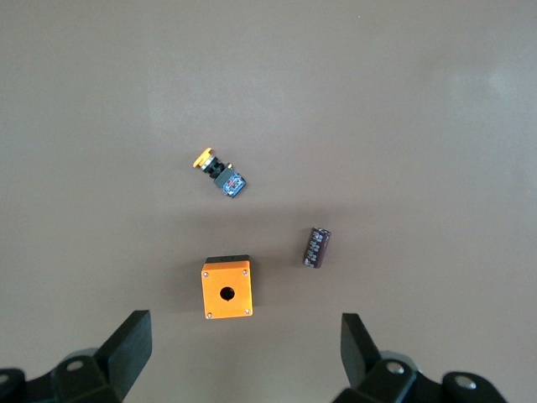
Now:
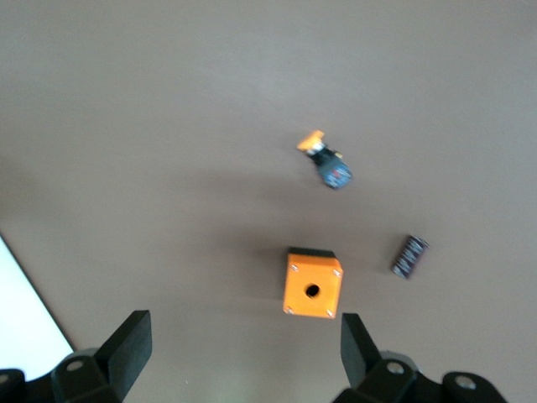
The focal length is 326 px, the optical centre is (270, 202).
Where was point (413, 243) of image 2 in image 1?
[316, 234]
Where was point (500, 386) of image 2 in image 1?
[425, 352]
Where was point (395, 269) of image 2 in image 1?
[305, 261]
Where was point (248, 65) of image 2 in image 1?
[136, 100]
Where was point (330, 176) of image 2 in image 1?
[226, 186]
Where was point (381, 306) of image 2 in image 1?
[301, 298]
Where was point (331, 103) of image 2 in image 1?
[216, 122]
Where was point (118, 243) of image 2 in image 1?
[41, 281]
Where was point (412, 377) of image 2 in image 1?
on the gripper
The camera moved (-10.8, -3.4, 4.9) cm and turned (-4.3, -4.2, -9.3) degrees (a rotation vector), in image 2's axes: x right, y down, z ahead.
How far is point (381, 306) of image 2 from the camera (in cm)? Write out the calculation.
Match in image 1: (301, 298)
Lens distortion: small
With the camera's turn undone = (301, 298) rotated by (4.3, 4.2, 9.3) degrees = (311, 278)
Shift in x = 311 - 381 = -70 px
Pixels from centre = 311 - 270 = 41 px
Depth = (focal length * move right - pixels from centre * move ahead) / shift = (326 * (-10.8) - 41 * 4.9) / (-70) = (-3520.8 - 200.9) / (-70) = -3721.7 / (-70) = 53.2 cm
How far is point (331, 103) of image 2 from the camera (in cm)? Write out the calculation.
Match in image 1: (216, 122)
Lens distortion: small
With the camera's turn undone = (216, 122) rotated by (4.3, 4.2, 9.3) degrees = (255, 90)
Shift in x = 255 - 331 = -76 px
Pixels from centre = 255 - 270 = -15 px
Depth = (focal length * move right - pixels from centre * move ahead) / shift = (326 * (-10.8) - (-15) * 4.9) / (-76) = (-3520.8 - (-73.5)) / (-76) = -3447.3 / (-76) = 45.4 cm
